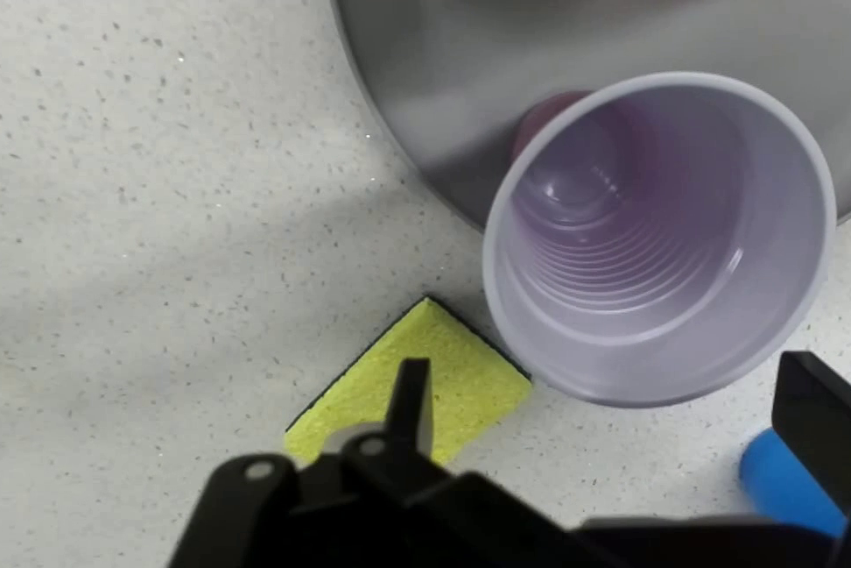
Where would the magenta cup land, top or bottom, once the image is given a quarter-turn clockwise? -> bottom
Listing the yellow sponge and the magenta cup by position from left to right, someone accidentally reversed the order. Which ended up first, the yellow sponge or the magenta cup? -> the magenta cup
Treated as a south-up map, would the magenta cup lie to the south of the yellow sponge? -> yes
